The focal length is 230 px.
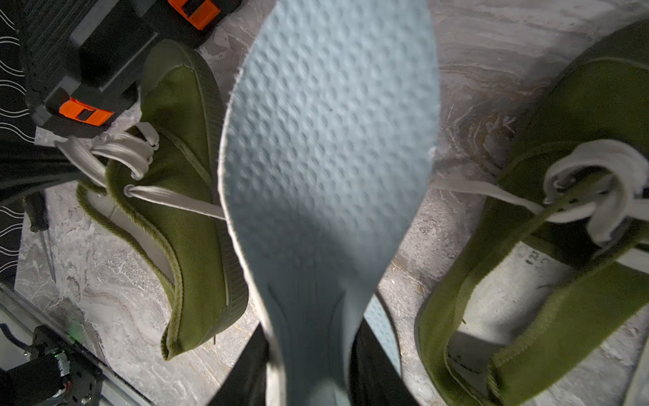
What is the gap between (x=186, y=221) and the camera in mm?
176

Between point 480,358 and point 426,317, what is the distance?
0.059m

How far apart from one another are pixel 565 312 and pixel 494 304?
5.4 cm

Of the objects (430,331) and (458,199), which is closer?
(430,331)

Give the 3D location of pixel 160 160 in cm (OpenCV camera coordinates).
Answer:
(-12.6, -2.9, 18.6)

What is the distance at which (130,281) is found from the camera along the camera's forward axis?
1.143ft

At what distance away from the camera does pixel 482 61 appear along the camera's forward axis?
0.634 feet

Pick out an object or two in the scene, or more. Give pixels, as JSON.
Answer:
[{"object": "insole", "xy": [326, 158]}]

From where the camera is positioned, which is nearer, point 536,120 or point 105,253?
point 536,120

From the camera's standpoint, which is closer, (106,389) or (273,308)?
(273,308)

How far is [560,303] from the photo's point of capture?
132 millimetres

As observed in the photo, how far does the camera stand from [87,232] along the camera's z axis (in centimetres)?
39.3

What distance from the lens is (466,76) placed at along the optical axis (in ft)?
0.646

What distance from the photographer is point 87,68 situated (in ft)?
0.999

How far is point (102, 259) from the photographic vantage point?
0.376 meters

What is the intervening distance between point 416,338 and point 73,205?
57.8 cm

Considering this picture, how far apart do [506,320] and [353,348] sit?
0.178 m

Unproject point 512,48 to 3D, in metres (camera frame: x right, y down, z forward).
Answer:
(0.163, -0.115, 0.186)
